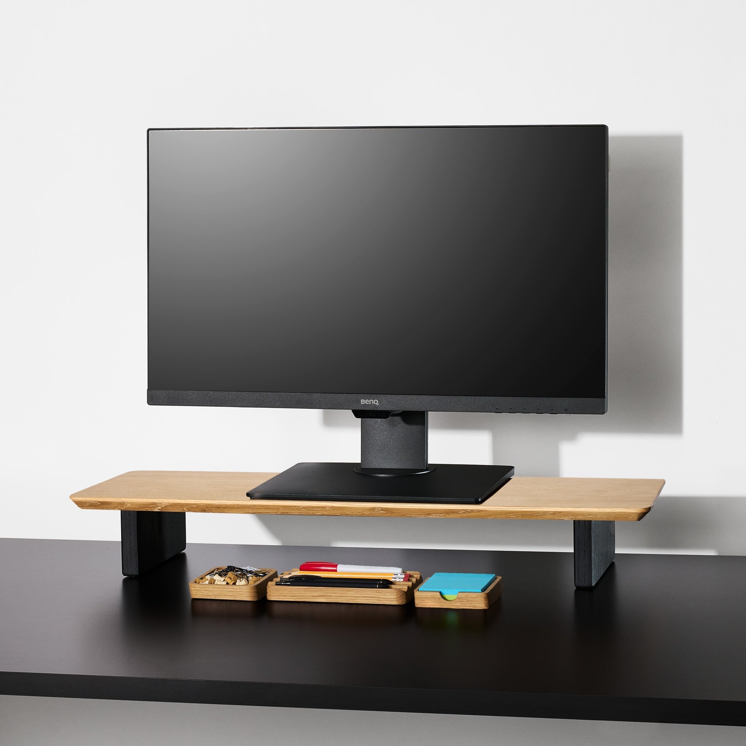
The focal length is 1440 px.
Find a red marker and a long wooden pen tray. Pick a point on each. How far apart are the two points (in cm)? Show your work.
Red marker: pixel (348, 568), depth ~ 186.1 cm
Long wooden pen tray: pixel (345, 593), depth ~ 181.6 cm
Difference in the image plane ~ 2.5 cm
Depth difference = 186.1 - 181.6 = 4.5 cm
Distance = sqrt(difference in the image plane**2 + depth difference**2) = sqrt(2.5**2 + 4.5**2) = 5.1 cm
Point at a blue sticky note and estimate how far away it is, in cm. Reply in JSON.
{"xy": [457, 582], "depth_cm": 182.3}
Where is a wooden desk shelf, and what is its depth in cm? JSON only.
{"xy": [231, 489], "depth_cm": 194.1}
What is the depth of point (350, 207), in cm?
193.8
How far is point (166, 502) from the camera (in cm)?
187.9
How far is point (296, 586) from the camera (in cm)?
183.1
